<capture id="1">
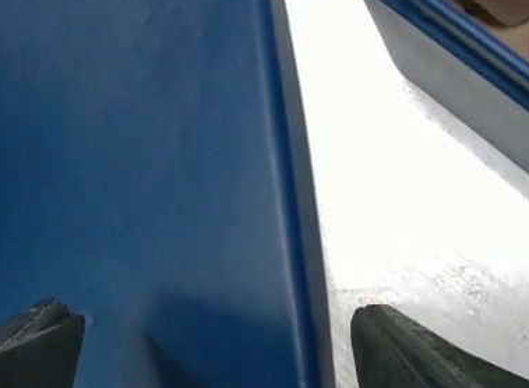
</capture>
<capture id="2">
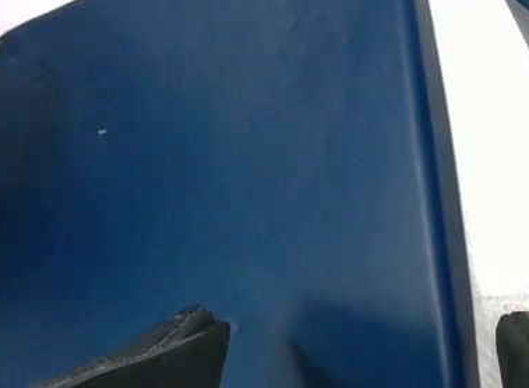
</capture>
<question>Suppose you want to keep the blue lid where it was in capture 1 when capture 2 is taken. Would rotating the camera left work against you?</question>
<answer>yes</answer>
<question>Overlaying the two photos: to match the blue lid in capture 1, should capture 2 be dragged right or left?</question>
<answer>left</answer>
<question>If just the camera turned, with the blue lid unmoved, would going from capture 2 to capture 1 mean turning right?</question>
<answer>yes</answer>
